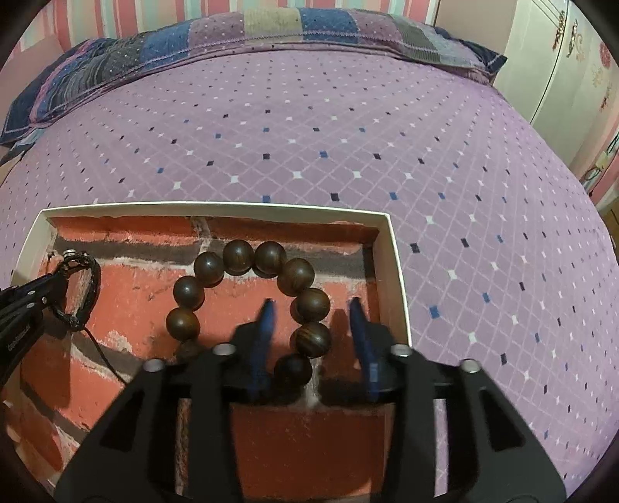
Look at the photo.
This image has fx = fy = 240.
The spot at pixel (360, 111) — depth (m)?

It's roughly 0.275m from the lens.

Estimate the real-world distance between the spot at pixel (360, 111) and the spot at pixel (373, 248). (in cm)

It comes to 21.6cm.

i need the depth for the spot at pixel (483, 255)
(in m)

It's roughly 0.166m from the lens.

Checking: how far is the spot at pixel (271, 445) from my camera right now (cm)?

About 9.4cm from the camera.

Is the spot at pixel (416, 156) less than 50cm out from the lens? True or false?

true

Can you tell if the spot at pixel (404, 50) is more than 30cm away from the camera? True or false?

true

